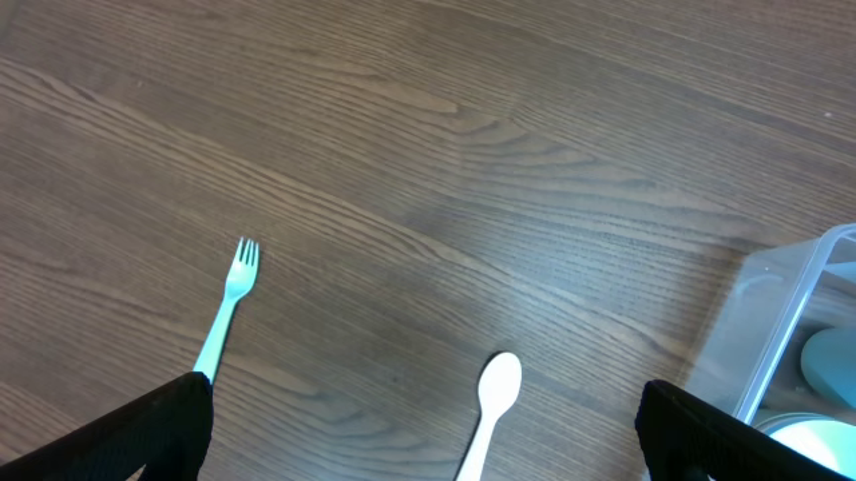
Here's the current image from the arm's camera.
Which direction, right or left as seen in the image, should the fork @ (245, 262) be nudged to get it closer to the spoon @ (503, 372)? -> Right.
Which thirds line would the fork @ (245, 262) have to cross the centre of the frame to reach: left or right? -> Right.
